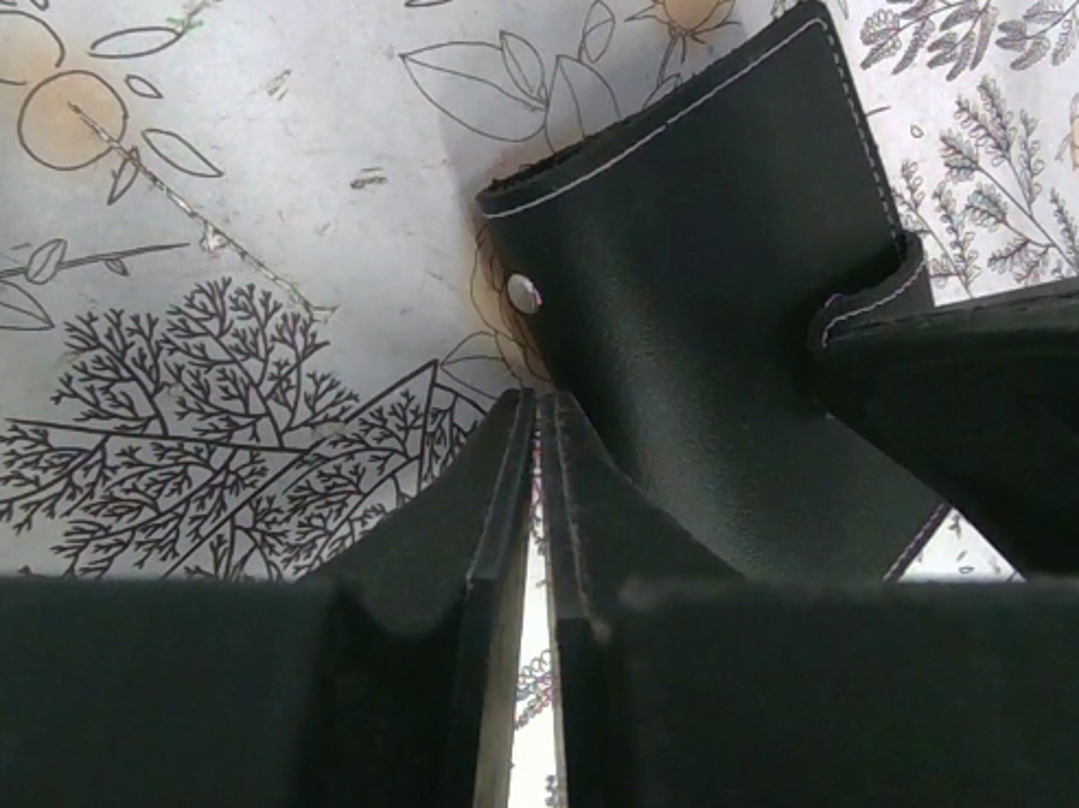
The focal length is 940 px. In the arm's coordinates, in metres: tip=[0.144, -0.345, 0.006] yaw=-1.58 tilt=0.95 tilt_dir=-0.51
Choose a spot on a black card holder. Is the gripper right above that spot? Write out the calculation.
Black card holder: pixel (686, 233)
Spot straight below the gripper: (538, 410)
Offset right in the image: about 0.020 m
Offset up in the image: about 0.027 m
Image right, in the arm's axes = (cos(yaw), sin(yaw)) = (cos(-1.58), sin(-1.58)) = (-0.009, -1.000)
Image up, in the arm's axes = (-sin(yaw), cos(yaw)) = (1.000, -0.009)
Move = offset right * image right + offset up * image up = 0.020 * (-0.009, -1.000) + 0.027 * (1.000, -0.009) = (0.027, -0.020) m
New position = tip + move = (0.144, -0.345) + (0.027, -0.020) = (0.171, -0.365) m
Length of the move = sqrt(0.027^2 + (-0.020)^2) = 0.034 m
Lined up (within 0.02 m)? 0.034 >= 0.02, so no
